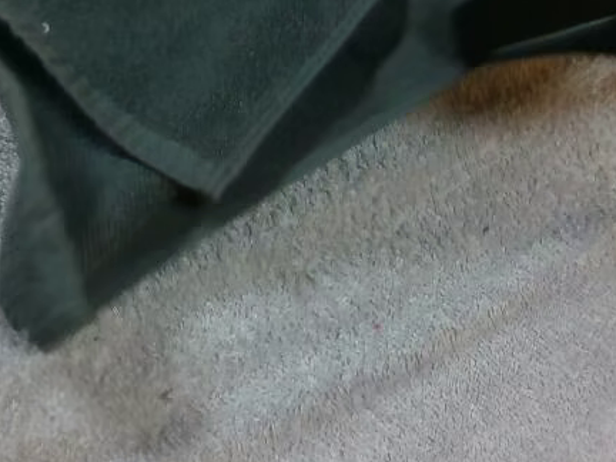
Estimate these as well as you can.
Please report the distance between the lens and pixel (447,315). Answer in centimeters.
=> 37.1 centimeters
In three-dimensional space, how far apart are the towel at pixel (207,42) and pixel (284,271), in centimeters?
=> 9.5 centimeters
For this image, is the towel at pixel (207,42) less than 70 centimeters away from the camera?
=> yes
